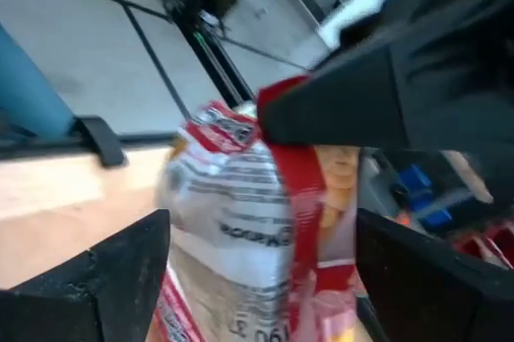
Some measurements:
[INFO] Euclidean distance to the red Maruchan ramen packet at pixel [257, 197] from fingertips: 2cm.
